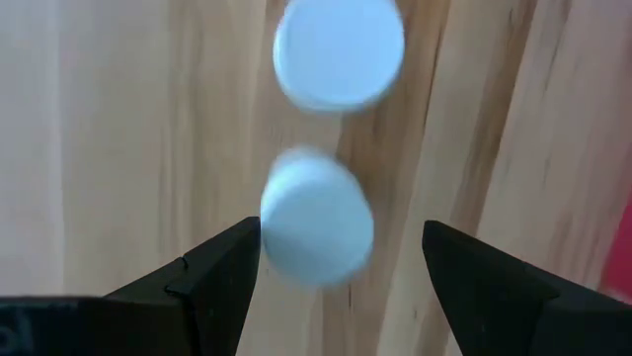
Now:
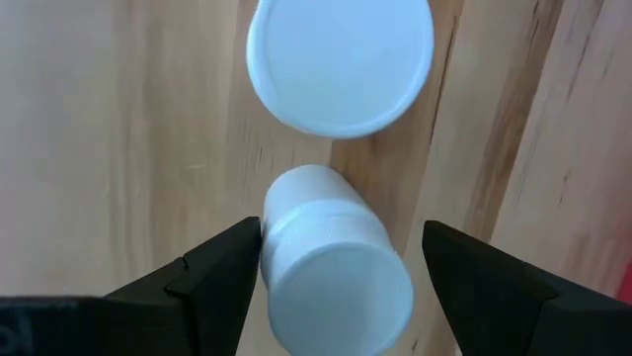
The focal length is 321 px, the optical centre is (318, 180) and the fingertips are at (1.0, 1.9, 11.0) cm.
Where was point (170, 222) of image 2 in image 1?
[205, 205]
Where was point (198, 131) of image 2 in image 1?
[231, 123]
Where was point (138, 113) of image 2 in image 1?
[183, 110]
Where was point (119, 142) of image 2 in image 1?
[167, 136]
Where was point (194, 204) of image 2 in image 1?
[225, 187]
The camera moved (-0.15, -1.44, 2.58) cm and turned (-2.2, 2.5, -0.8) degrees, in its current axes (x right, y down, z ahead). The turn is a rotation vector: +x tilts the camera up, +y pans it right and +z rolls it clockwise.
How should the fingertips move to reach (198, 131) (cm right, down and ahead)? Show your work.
In image 1: (231, 123)
Lens distortion: small
Corrected for the turn = (231, 123) rotated by (2.2, -2.5, 0.8) degrees = (216, 108)
Disparity in y = 108 − 131 = -23 px
Pixels from centre = 108 − 180 = -72 px
Depth = (focal length × move down − pixels from centre × move ahead) ÷ disparity = (321 × (-1.44) − (-72) × 2.58) ÷ (-23) = (-462.24 − (-185.76)) ÷ (-23) = -276.48 ÷ (-23) = 12.0 cm
Right of the camera = (x − centre x) × depth ÷ focal length = (198 − 318) × 12.0 ÷ 321 = -4.5 cm
Down from the camera = (y − centre y) × depth ÷ focal length = (131 − 180) × 12.0 ÷ 321 = -1.8 cm
Offset = (right, down, depth) − fingertips = (-4.5, -1.8, 12.0) − (1.0, 1.9, 11.0) = (-5.5, -3.7, 1.0) cm
Between the fingers? no
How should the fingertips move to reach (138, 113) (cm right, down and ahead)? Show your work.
In image 1: (183, 110)
Lens distortion: small
Corrected for the turn = (183, 110) rotated by (2.2, -2.5, 0.8) degrees = (166, 93)
Disparity in x = 166 − 138 = 28 px
Pixels from centre = 166 − 318 = -152 px
Depth = (focal length × move right − pixels from centre × move ahead) ÷ disparity = (321 × (-0.15) − (-152) × 2.58) ÷ 28 = (-48.15 − (-392.16)) ÷ 28 = 344.01 ÷ 28 = 12.3 cm
Right of the camera = (x − centre x) × depth ÷ focal length = (138 − 318) × 12.3 ÷ 321 = -6.9 cm
Down from the camera = (y − centre y) × depth ÷ focal length = (113 − 180) × 12.3 ÷ 321 = -2.6 cm
Offset = (right, down, depth) − fingertips = (-6.9, -2.6, 12.3) − (1.0, 1.9, 11.0) = (-7.9, -4.5, 1.3) cm
Between the fingers? no
